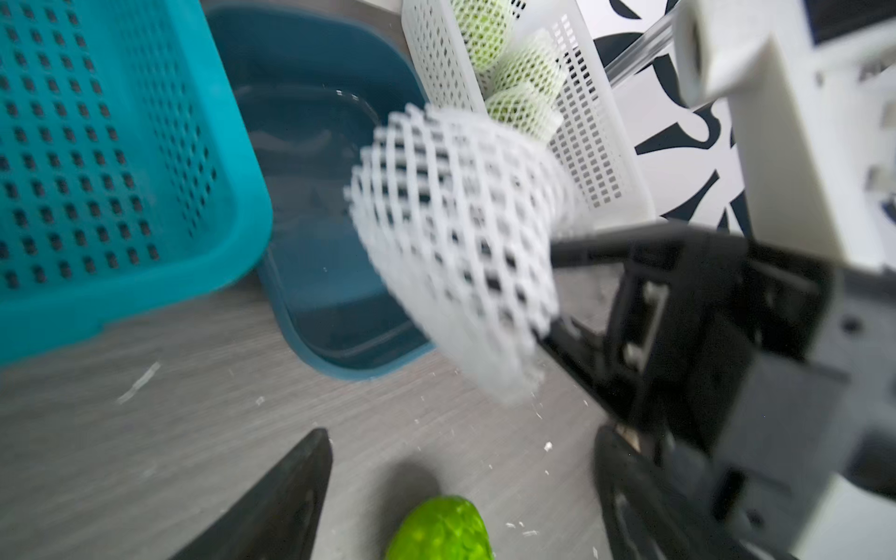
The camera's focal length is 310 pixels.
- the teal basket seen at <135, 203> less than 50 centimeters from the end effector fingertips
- yes
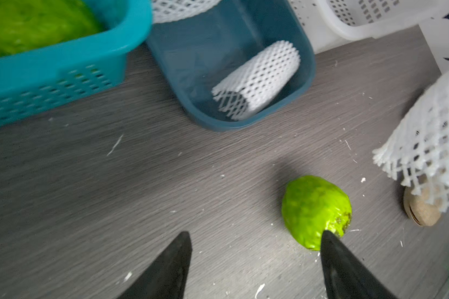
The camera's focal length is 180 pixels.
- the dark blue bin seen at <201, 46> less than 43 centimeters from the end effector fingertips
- yes
